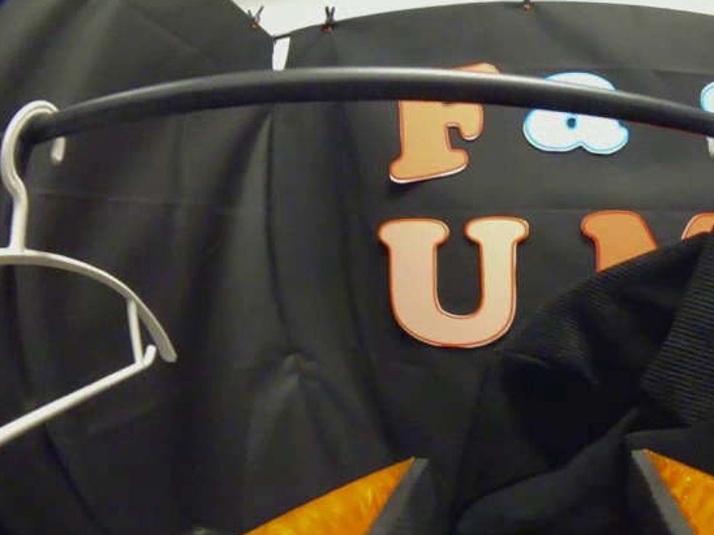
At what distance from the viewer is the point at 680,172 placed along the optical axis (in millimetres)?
669

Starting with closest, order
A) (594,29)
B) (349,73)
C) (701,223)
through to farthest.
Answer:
(349,73) → (701,223) → (594,29)

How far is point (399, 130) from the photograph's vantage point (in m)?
0.935

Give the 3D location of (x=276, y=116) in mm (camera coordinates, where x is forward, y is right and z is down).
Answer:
(1025, -238, -427)

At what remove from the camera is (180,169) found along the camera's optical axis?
29.20 inches

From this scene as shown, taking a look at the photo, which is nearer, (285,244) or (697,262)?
(697,262)

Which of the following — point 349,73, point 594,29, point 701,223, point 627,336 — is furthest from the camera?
point 594,29

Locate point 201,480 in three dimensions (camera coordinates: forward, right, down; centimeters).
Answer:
(67.2, -34.3, 43.2)

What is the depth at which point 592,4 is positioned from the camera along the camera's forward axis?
0.827 metres

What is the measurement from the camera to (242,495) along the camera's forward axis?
0.748 meters

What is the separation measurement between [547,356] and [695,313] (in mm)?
109

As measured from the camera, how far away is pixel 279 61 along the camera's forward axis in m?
1.111

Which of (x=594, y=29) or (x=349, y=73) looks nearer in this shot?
(x=349, y=73)

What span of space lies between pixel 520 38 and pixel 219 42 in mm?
752

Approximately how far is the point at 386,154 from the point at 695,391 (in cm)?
86.8

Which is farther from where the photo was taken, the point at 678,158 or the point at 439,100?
the point at 678,158

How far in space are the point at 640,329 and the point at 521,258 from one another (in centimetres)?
59.9

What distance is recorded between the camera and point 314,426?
0.965 metres

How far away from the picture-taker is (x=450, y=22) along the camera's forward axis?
0.956 m

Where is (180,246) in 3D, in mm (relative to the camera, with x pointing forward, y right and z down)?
(744, -340, -42)

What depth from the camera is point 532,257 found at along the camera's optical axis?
0.788 m

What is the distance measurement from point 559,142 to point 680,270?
698mm

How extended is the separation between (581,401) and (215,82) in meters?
0.310
